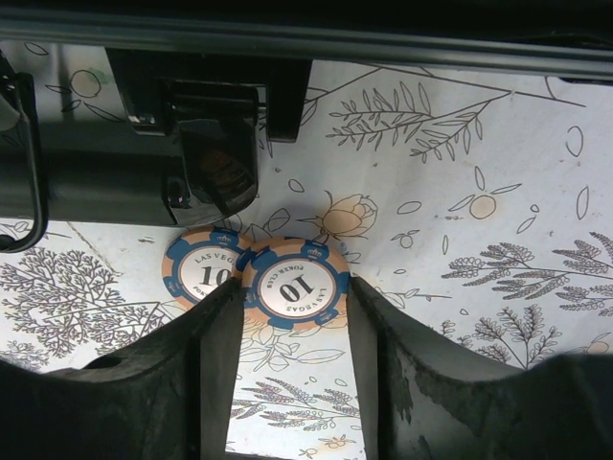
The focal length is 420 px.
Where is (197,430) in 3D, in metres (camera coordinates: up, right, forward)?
(-0.041, -0.022, 0.082)

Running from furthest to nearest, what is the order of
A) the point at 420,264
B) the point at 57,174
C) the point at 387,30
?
the point at 420,264 > the point at 57,174 > the point at 387,30

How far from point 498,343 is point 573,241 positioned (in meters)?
0.054

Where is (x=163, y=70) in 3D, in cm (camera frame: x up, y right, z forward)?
(2.9, -2.6, 7.4)

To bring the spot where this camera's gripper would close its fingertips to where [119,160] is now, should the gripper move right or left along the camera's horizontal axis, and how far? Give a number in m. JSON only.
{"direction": "left", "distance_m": 0.047}

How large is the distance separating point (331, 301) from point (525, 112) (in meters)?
0.088

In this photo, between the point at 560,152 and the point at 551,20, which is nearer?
the point at 551,20

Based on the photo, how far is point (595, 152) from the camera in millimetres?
135

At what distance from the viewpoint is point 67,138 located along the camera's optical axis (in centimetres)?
12.5

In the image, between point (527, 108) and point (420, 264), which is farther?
point (420, 264)

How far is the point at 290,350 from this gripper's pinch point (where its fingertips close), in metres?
0.043

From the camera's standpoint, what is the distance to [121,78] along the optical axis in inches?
2.93

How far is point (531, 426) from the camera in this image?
0.126 ft

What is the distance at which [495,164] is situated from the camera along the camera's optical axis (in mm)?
136

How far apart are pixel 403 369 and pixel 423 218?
83 mm

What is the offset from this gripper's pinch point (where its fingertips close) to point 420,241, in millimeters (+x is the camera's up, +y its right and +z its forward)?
(16, 45, 1)

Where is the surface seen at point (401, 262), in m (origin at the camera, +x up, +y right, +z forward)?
(-0.012, 0.035, 0.155)

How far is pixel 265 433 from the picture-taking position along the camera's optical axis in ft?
0.689

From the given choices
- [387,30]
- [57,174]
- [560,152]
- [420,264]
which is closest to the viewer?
[387,30]

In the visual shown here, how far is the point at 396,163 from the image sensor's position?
0.134m

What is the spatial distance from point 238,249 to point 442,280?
7.8 centimetres

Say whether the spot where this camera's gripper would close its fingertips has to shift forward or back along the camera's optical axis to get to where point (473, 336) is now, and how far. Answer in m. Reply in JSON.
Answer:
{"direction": "forward", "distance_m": 0.028}

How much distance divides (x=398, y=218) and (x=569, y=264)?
0.233 feet

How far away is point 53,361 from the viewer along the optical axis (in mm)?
177

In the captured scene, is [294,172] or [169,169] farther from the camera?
[294,172]

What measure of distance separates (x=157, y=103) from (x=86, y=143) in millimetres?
63

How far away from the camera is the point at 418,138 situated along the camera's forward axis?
0.130 metres
